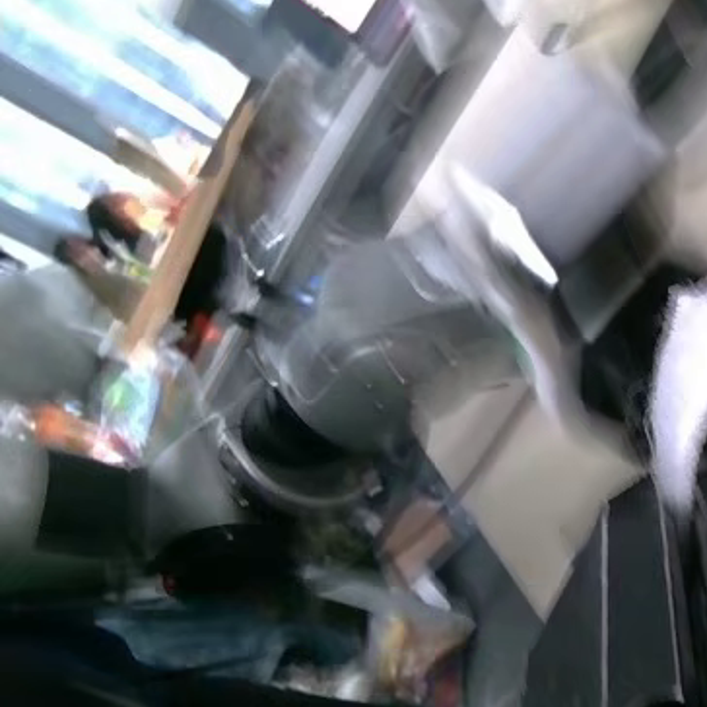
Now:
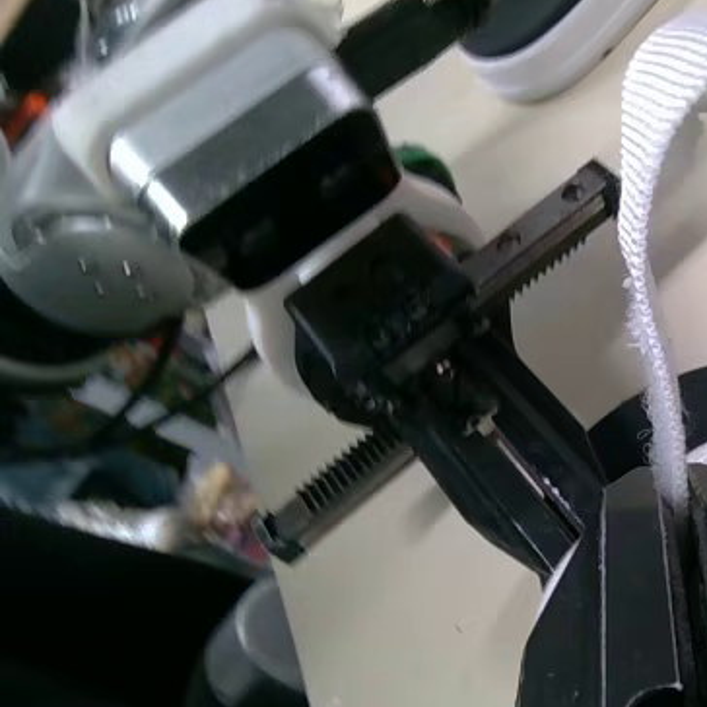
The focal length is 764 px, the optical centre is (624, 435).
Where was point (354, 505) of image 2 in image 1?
hidden
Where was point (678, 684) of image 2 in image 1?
on the gripper
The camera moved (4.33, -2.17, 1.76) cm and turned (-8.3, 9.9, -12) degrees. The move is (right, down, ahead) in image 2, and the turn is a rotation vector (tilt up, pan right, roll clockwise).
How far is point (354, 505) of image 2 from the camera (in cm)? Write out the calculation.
Match in image 1: hidden, so can't triangulate
Depth by eye ≈ 18.5 cm
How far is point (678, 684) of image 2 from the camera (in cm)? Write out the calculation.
Match in image 1: it moves with the camera, so can't triangulate
Depth by eye ≈ 6.1 cm
